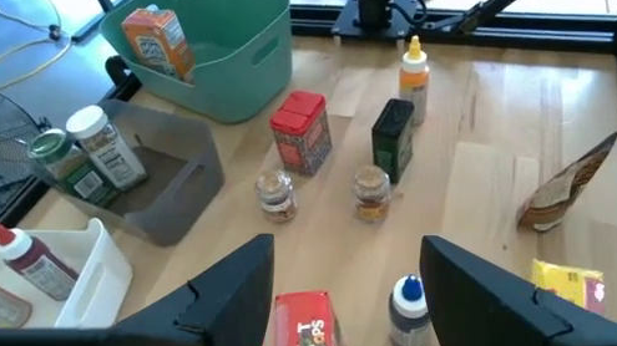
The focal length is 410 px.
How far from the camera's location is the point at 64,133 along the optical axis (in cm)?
46.2

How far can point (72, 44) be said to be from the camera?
2.712 meters

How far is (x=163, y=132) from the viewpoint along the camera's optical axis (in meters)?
0.540

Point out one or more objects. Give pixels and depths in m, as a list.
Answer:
- blue-capped bottle (408,315): 0.290 m

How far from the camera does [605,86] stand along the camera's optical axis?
530 mm

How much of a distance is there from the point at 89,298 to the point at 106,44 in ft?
8.802

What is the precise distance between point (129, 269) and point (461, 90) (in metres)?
0.488

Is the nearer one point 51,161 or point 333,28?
point 51,161

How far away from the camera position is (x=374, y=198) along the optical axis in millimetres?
420

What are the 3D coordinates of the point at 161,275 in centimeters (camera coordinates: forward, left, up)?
(44.6, 16.4, -11.5)

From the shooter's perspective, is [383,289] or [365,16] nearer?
[383,289]

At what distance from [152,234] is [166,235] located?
17 millimetres

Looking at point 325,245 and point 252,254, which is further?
point 325,245

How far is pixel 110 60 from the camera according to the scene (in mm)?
709

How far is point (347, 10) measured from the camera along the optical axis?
70.3 cm

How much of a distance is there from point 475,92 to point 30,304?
2.000 feet

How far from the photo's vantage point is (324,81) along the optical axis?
0.630m

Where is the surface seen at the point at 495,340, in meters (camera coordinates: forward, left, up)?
(0.069, -0.033, -0.029)
